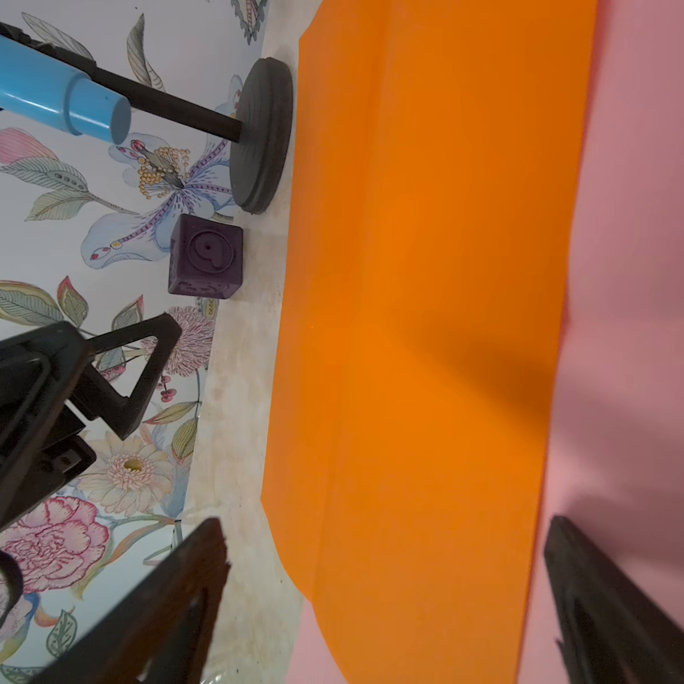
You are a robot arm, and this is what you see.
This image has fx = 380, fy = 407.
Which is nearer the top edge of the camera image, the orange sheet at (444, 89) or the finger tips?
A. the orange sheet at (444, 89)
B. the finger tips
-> A
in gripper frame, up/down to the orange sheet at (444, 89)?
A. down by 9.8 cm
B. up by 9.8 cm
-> B
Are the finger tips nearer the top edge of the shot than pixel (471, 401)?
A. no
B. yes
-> A
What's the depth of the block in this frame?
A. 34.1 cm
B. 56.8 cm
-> A
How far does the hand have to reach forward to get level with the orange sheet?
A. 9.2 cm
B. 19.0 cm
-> A
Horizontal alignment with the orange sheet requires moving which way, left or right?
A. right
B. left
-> A
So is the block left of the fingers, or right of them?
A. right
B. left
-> B
